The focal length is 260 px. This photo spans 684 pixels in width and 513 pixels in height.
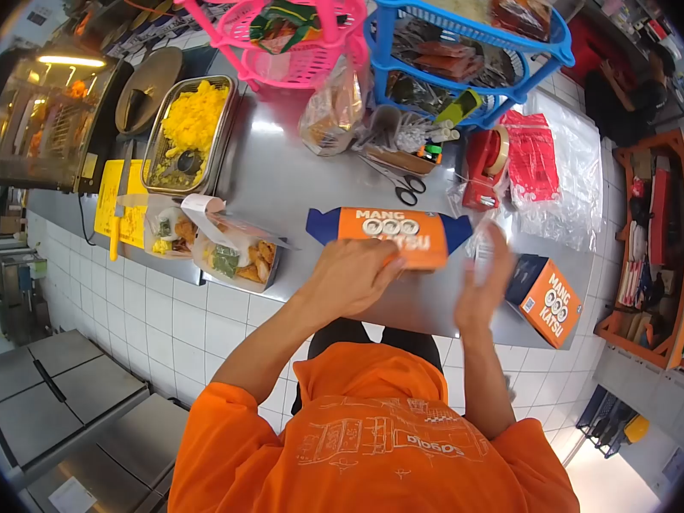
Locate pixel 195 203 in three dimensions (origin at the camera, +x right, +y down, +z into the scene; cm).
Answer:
(-23.0, -8.3, 36.2)

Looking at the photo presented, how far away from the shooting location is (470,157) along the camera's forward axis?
459mm

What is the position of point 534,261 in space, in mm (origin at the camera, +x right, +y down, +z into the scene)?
(392, 12, 431)

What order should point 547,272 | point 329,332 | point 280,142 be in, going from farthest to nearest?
1. point 329,332
2. point 280,142
3. point 547,272

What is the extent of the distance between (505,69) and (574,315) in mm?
492

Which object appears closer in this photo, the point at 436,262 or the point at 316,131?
the point at 436,262

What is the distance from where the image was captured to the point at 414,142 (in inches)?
15.85

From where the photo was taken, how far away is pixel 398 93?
440 mm

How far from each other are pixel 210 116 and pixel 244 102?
118 millimetres

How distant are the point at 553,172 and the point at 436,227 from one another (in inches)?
13.70

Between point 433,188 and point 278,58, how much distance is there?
0.44m

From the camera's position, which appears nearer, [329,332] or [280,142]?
[280,142]

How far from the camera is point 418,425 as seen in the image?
28.9 cm

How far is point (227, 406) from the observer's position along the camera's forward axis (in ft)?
0.90

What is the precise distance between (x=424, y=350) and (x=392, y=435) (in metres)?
0.51

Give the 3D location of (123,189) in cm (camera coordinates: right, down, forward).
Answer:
(-65.7, -19.8, 56.6)

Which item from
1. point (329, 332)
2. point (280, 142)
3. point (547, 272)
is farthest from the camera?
point (329, 332)

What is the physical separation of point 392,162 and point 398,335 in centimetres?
55.2

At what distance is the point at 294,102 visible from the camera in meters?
0.56

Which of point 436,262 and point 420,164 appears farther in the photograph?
point 420,164

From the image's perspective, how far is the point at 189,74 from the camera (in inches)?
19.92

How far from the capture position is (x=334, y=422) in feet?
0.95

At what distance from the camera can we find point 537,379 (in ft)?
4.36
